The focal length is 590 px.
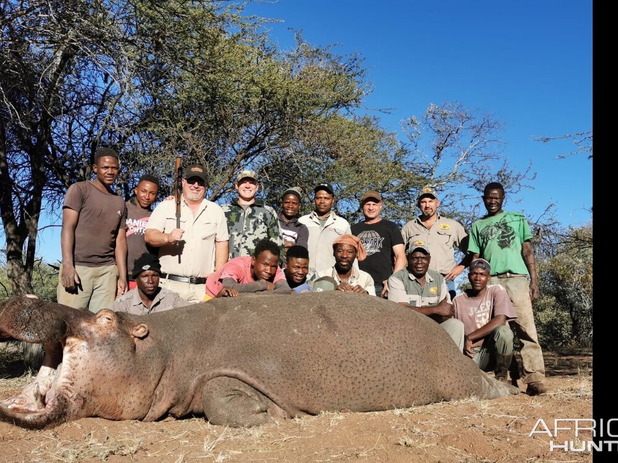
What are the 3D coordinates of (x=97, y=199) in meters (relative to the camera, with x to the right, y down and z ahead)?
(-2.44, -0.38, 6.76)

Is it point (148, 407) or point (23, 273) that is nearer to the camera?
point (148, 407)

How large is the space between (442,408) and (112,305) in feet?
12.0

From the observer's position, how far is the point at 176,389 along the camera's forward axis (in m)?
4.88

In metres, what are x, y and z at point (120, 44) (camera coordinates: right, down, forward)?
(-3.21, -3.20, 9.97)

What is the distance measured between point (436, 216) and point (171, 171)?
556 cm

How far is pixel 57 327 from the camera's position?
4199 mm

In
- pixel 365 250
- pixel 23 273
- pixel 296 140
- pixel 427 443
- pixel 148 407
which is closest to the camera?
pixel 427 443

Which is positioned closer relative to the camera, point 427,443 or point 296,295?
point 427,443

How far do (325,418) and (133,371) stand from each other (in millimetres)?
1567

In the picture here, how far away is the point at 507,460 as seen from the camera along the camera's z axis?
12.4 feet

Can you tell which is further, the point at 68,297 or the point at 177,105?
the point at 177,105

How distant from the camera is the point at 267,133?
43.4 feet

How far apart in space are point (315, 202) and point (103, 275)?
9.72 feet

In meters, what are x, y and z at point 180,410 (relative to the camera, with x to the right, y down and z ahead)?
(-1.08, 1.51, 4.92)

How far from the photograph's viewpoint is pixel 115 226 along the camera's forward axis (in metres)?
6.87

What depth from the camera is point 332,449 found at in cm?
390

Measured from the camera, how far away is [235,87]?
12.1 m

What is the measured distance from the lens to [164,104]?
11.8 meters

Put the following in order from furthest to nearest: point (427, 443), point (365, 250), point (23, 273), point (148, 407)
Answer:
1. point (23, 273)
2. point (365, 250)
3. point (148, 407)
4. point (427, 443)

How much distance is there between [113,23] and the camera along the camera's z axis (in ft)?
32.3

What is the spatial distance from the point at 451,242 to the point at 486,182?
11.0m

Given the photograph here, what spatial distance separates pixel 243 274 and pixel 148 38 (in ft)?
18.9
